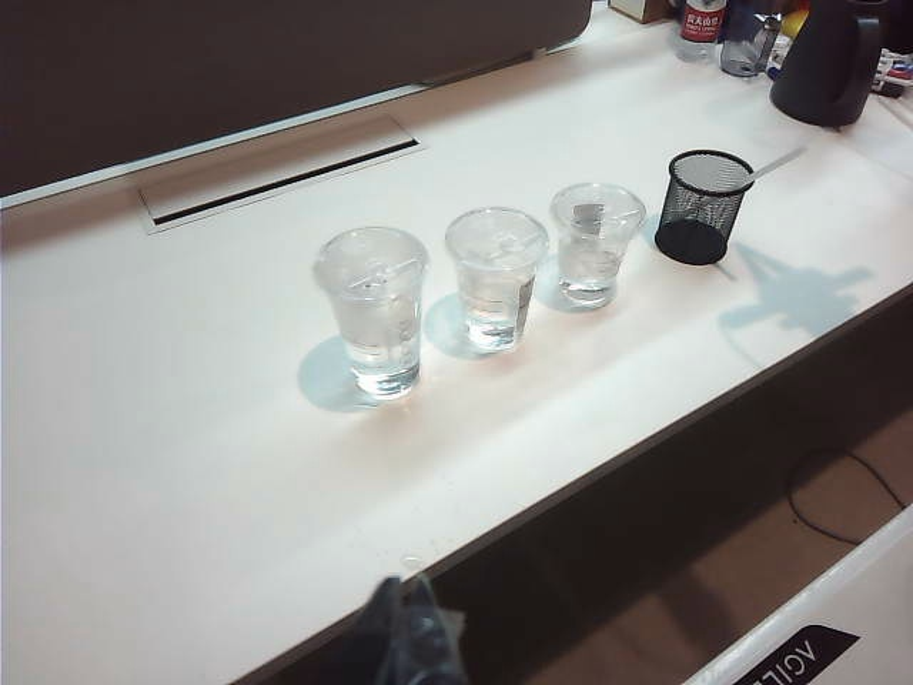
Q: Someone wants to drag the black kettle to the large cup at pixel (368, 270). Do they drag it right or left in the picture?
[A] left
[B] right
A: [A]
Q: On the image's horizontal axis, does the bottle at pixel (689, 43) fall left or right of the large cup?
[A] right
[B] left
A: [A]
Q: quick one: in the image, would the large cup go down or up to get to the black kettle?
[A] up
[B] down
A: [A]
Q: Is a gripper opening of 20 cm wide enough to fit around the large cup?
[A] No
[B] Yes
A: [B]
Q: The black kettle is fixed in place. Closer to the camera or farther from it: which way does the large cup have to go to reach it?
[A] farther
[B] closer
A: [A]
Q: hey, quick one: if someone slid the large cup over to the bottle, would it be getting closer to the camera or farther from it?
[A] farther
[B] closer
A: [A]
